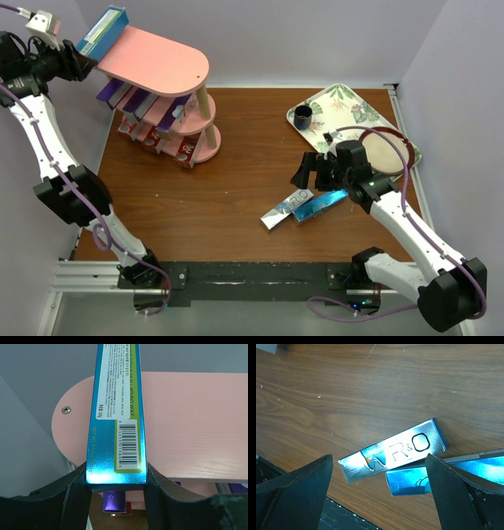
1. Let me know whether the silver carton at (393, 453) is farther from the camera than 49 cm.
no
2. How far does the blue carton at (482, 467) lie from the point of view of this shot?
19.1 cm
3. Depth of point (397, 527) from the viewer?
31.0 cm
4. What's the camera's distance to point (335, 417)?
34.7 cm
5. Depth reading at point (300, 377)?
38.3 cm
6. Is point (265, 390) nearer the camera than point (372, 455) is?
no
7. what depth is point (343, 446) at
34.8 cm
